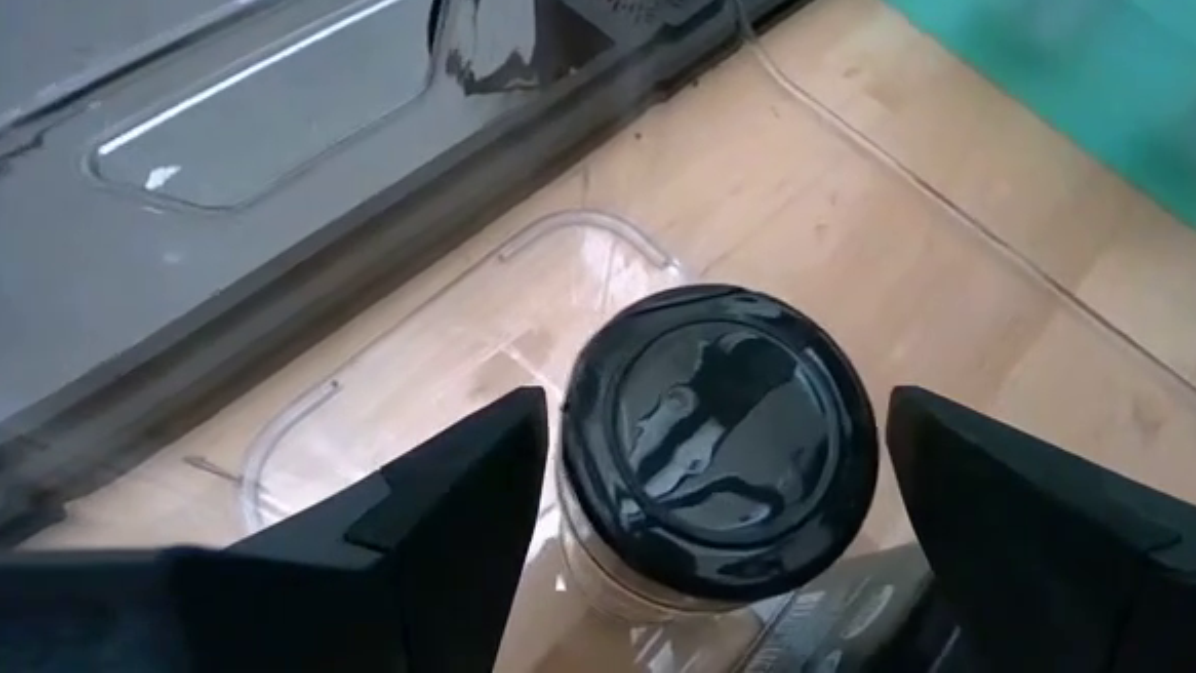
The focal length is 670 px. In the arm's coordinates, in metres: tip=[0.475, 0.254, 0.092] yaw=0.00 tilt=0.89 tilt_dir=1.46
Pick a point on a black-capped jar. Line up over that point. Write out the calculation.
Black-capped jar: at (719, 438)
Where the gripper would land: (713, 426)
Gap right in the image ≈ -0.004 m
Gap up in the image ≈ -0.011 m
Image right, in the arm's axes = (cos(yaw), sin(yaw)) = (cos(0.00), sin(0.00)) = (1.000, 0.000)
Image up, in the arm's axes = (-sin(yaw), cos(yaw)) = (0.000, 1.000)
Move = gap right × image right + gap up × image up = -0.004 × (1.000, 0.000) + (-0.011) × (0.000, 1.000) = (-0.004, -0.011) m
New position = tip + move = (0.475, 0.254) + (-0.004, -0.011) = (0.471, 0.243) m
Distance to move = √((-0.004)² + (-0.011)²) = 0.012 m
Lined up before moving (within 0.02 m)? 0.012 < 0.02, so yes
